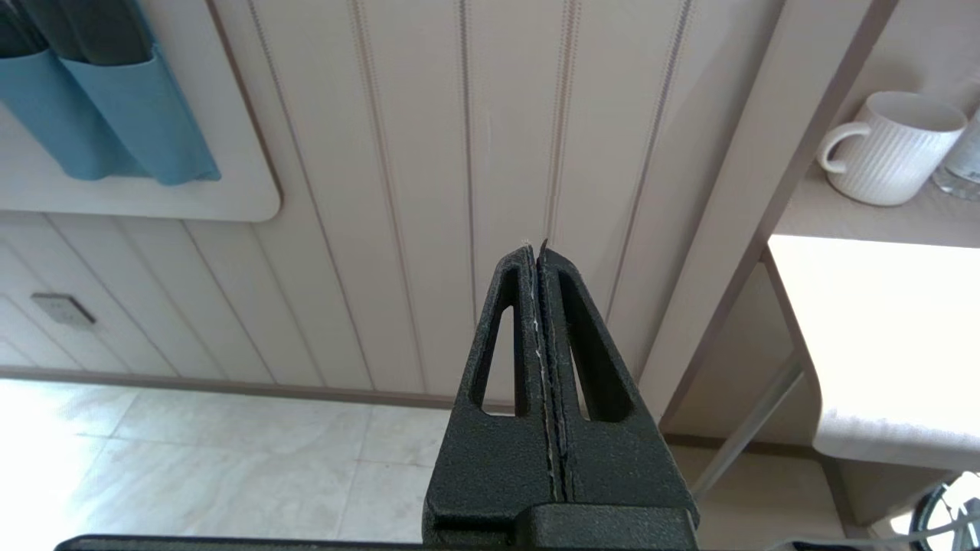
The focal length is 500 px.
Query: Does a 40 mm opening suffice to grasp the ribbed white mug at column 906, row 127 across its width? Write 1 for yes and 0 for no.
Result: 0
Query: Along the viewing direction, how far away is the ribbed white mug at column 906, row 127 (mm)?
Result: 462
